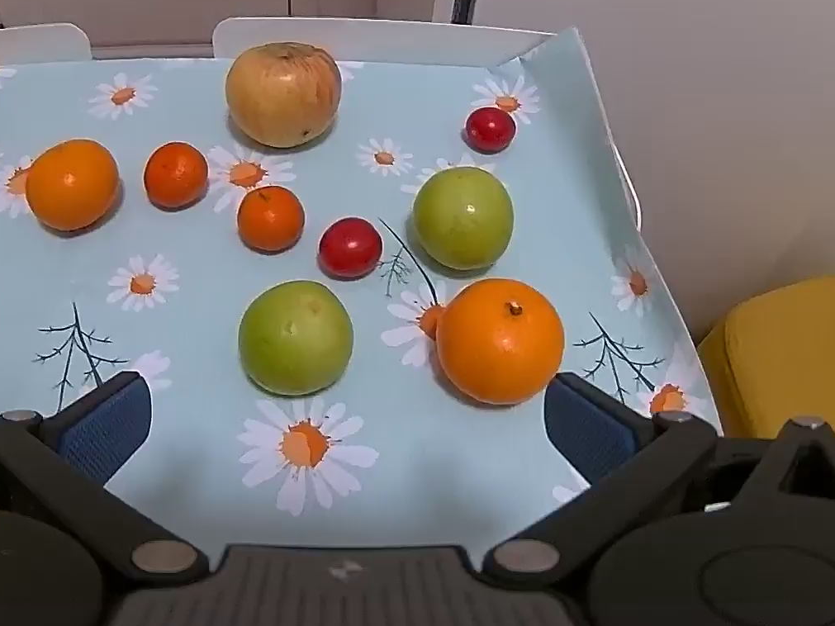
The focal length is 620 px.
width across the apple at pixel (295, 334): 5.2 centimeters
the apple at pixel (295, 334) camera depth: 26.6 centimeters
